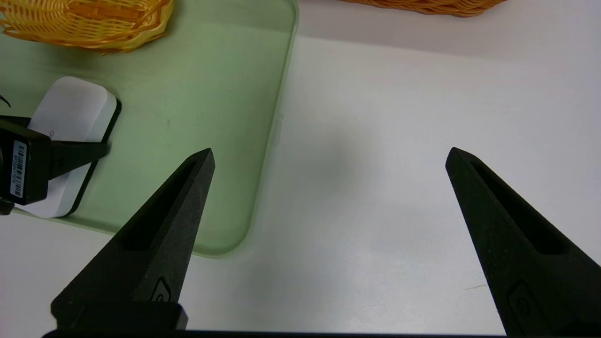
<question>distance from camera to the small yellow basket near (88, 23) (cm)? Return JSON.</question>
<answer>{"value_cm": 30.8}</answer>
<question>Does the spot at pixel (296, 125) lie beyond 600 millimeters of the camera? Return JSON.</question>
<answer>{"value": false}</answer>
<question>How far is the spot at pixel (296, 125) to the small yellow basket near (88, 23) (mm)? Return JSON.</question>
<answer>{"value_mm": 238}</answer>
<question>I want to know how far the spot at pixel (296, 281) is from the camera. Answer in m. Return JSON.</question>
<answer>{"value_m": 0.266}</answer>
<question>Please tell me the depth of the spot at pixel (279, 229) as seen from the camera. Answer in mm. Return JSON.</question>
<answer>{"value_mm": 275}</answer>
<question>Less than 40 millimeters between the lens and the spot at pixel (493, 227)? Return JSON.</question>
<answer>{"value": false}</answer>
